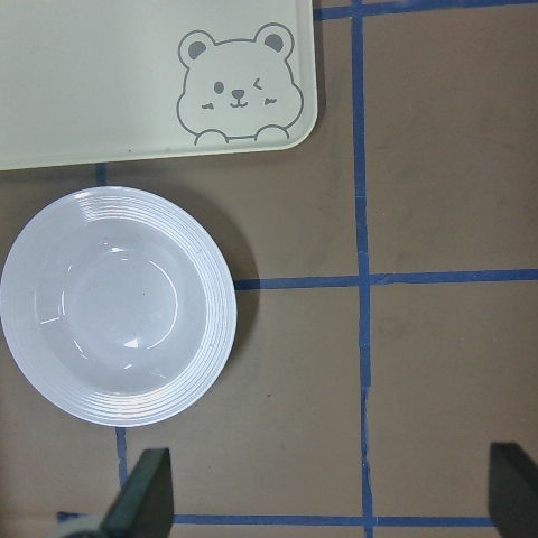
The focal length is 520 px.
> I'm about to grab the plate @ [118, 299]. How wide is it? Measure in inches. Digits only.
8.8
